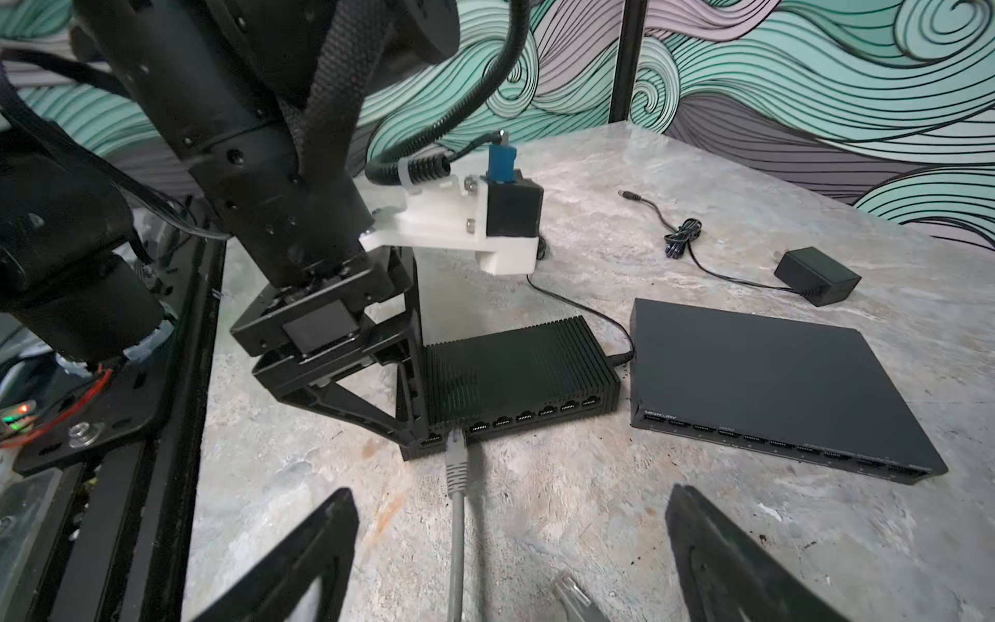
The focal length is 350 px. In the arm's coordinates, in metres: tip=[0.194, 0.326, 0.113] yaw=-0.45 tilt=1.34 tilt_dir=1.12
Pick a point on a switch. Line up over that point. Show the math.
Switch: at (517, 371)
Where the gripper would land: (508, 611)
Error right in the image ~ 0.007 m
Error up in the image ~ 0.114 m
Image right, in the arm's axes = (cos(yaw), sin(yaw)) = (cos(-0.45), sin(-0.45)) = (0.900, -0.435)
Image up, in the arm's axes = (-sin(yaw), cos(yaw)) = (0.435, 0.900)
Move = error right * image right + error up * image up = 0.007 * (0.900, -0.435) + 0.114 * (0.435, 0.900) = (0.056, 0.100) m
Target = tip + move = (0.194, 0.326) + (0.056, 0.100) = (0.250, 0.426) m
Distance to move = sqrt(0.056**2 + 0.100**2) = 0.115 m
Lined up before the move (within 0.02 m)? 0.115 >= 0.02, so no
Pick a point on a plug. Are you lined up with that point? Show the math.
Plug: at (457, 457)
Where the gripper would land: (508, 611)
Error right in the image ~ -0.029 m
Error up in the image ~ 0.063 m
Image right, in the arm's axes = (cos(yaw), sin(yaw)) = (cos(-0.45), sin(-0.45)) = (0.900, -0.435)
Image up, in the arm's axes = (-sin(yaw), cos(yaw)) = (0.435, 0.900)
Move = error right * image right + error up * image up = -0.029 * (0.900, -0.435) + 0.063 * (0.435, 0.900) = (0.001, 0.069) m
Target = tip + move = (0.194, 0.326) + (0.001, 0.069) = (0.195, 0.395) m
Distance to move = sqrt(0.001**2 + 0.069**2) = 0.069 m
Lined up (within 0.02 m)? 0.069 >= 0.02, so no
